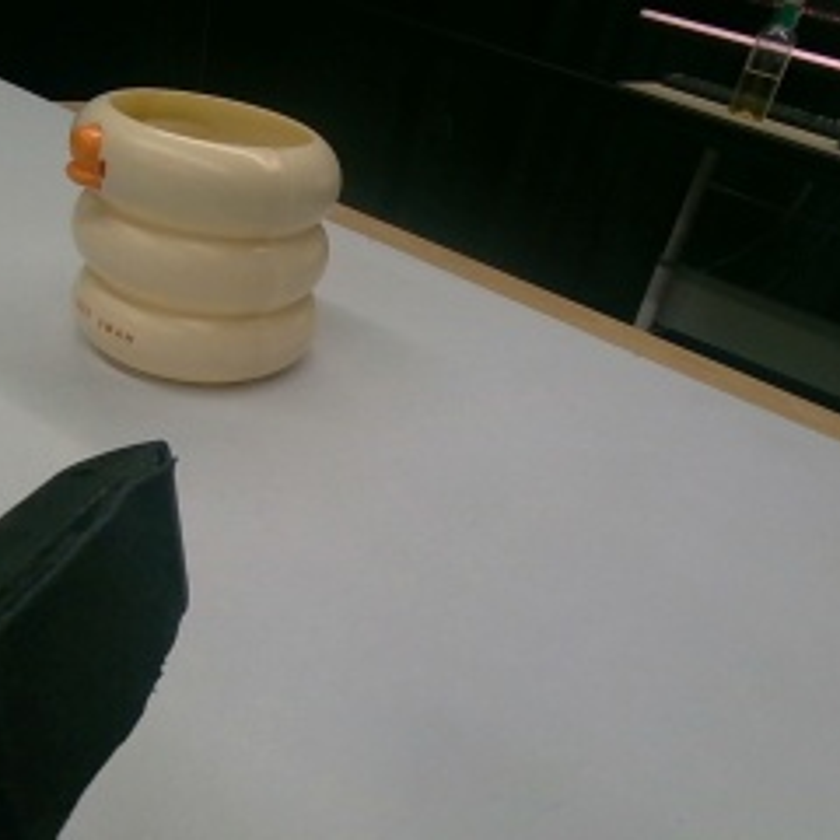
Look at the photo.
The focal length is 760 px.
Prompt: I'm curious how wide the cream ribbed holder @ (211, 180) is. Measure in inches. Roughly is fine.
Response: 4 in.

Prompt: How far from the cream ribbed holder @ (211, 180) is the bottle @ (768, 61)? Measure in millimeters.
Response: 1255 mm.

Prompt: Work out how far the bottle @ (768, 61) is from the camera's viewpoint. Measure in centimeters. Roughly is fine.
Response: 125 cm.

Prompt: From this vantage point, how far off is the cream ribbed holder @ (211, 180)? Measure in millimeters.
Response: 270 mm.

